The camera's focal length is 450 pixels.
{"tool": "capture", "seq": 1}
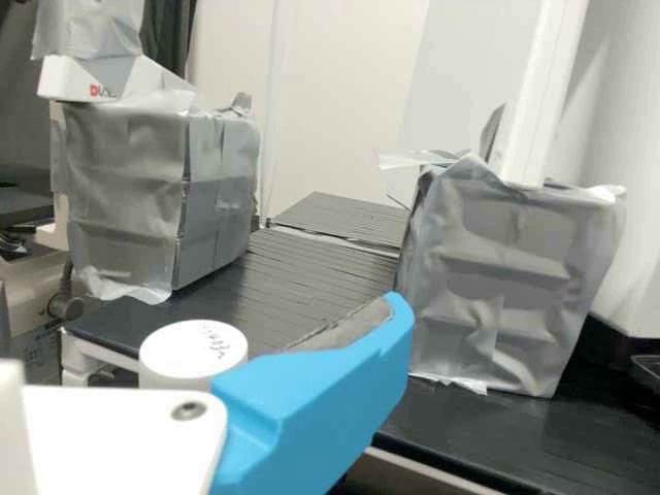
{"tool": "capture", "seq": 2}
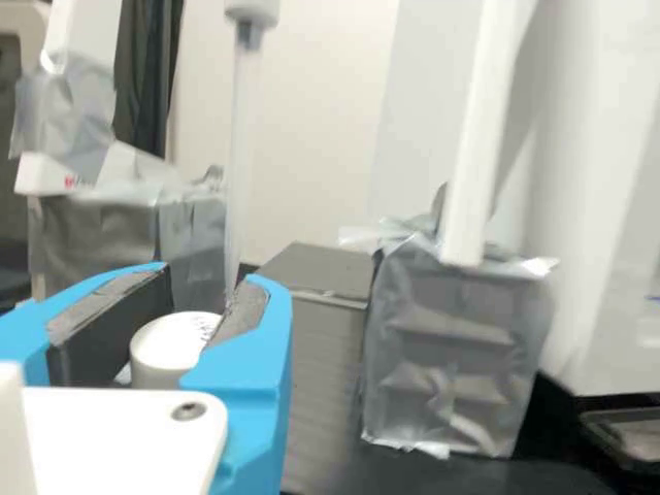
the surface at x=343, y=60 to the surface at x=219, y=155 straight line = 42cm
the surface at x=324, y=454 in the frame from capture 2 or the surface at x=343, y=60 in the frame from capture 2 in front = The surface at x=324, y=454 in the frame from capture 2
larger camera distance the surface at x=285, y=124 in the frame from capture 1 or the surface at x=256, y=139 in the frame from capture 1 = The surface at x=285, y=124 in the frame from capture 1
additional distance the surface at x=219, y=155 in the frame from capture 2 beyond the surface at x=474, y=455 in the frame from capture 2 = 98cm
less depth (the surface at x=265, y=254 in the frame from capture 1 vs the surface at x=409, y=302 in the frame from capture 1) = The surface at x=409, y=302 in the frame from capture 1
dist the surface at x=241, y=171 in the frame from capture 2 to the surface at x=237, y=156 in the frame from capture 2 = 1cm
